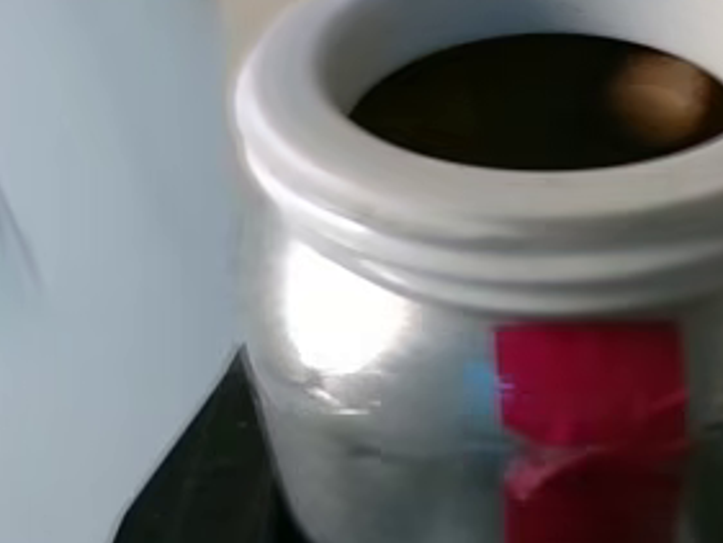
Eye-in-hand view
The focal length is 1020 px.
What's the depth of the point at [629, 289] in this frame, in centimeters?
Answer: 6.6 centimeters
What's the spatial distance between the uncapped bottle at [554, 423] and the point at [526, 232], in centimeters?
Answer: 1.3 centimeters
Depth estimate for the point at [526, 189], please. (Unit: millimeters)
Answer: 66 millimeters
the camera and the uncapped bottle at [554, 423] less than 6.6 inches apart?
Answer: Yes
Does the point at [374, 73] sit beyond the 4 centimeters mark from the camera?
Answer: Yes
